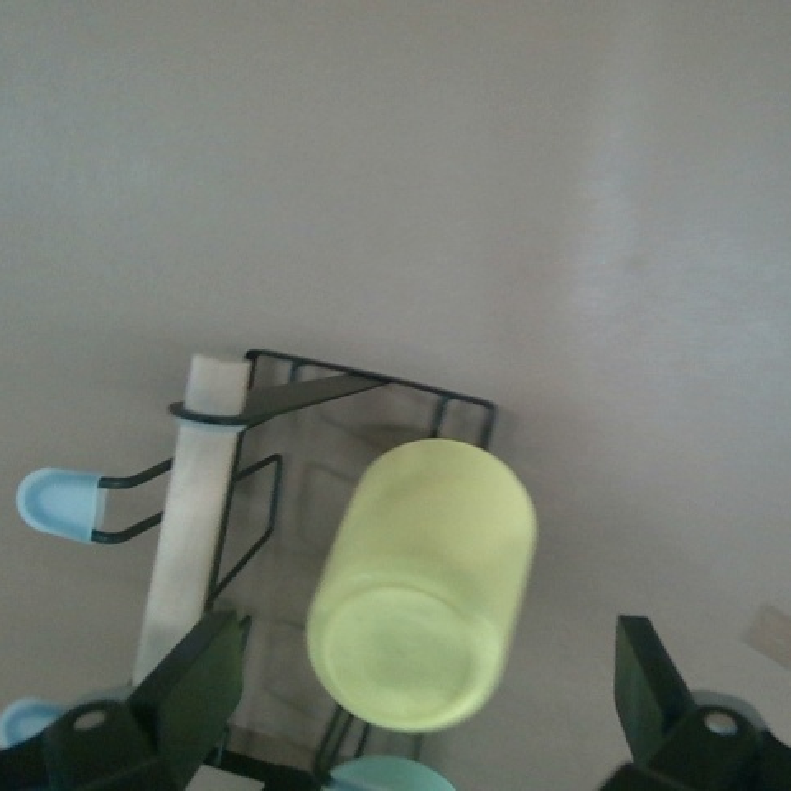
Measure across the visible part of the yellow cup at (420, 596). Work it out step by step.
Actual size ≈ 10.2 cm
Edges: (377, 726), (471, 445)
Size in the image = √((471 − 377)² + (726 − 445)²) = 296 px
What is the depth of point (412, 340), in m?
0.323
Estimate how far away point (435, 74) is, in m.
0.312
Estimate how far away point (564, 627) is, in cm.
32.8
